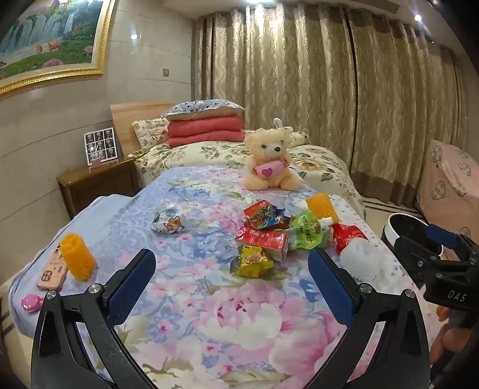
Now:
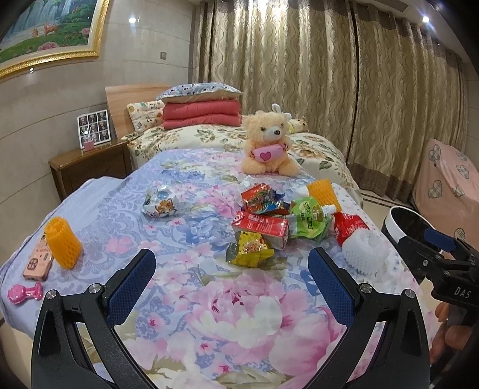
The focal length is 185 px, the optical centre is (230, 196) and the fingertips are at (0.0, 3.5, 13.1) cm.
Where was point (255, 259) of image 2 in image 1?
[256, 270]
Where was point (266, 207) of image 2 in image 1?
[266, 223]
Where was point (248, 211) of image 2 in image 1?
[249, 227]
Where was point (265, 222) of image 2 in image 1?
[266, 236]
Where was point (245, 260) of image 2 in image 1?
[247, 271]
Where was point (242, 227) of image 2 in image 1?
[245, 242]
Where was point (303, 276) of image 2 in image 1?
[301, 285]
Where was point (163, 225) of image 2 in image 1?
[172, 240]
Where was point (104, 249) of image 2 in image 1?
[116, 263]
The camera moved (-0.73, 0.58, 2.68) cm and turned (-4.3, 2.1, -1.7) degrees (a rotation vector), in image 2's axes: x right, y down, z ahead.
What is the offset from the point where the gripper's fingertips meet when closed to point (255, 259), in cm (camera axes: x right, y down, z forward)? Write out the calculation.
Match in image 1: (256, 270)
Lens distortion: small
Without the rotation = (256, 270) rotated by (4.3, -2.1, 1.7) degrees = (247, 255)
Disparity in x = 247 - 255 = -8 px, too small to triangulate
Depth: about 24.2 cm
Right of the camera: about 3.4 cm
Down from the camera: about 8.6 cm
Offset = (right, down, depth) - fingertips = (3.4, 8.6, 24.2) - (0.0, 3.5, 13.1) = (3.4, 5.1, 11.1) cm
Would closing now pinch that exact spot? no
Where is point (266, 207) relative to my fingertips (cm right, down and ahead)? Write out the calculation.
Match in image 1: (266, 223)
Lens distortion: small
Without the rotation = (266, 223) rotated by (4.3, -2.1, 1.7) degrees = (258, 210)
Disparity in x = 258 - 266 = -8 px, too small to triangulate
Depth: about 30.2 cm
Right of the camera = (x - centre x) * depth / focal length = (266 - 230) * 30.2 / 185 = 5.9 cm
Down from the camera = (y - centre y) * depth / focal length = (207 - 196) * 30.2 / 185 = 1.8 cm
Offset = (right, down, depth) - fingertips = (5.9, 1.8, 30.2) - (0.0, 3.5, 13.1) = (5.9, -1.7, 17.1) cm
Would closing now pinch that exact spot? no
